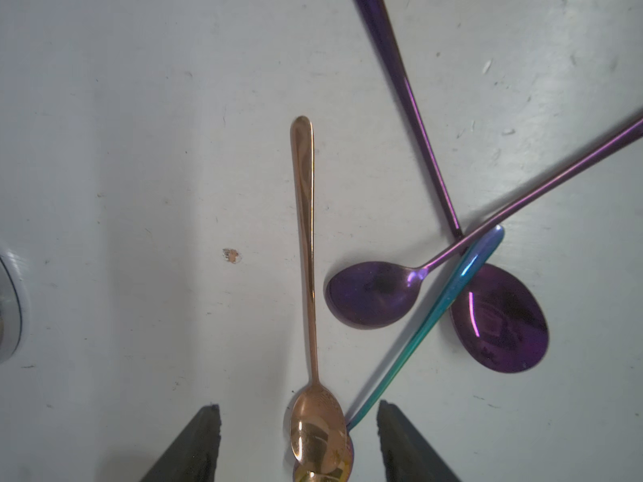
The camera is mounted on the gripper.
What is the Euclidean distance from the gripper fingertips to the rose-gold spoon at pixel (306, 250)? Roughly is fine. Spell it out.
nine centimetres
